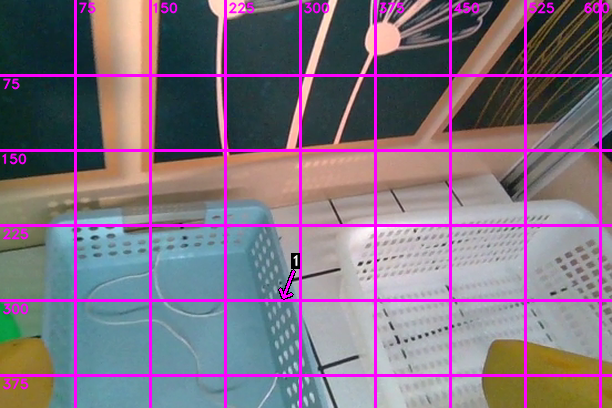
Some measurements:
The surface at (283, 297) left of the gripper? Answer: no
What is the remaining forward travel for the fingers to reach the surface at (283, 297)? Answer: 25.6 cm
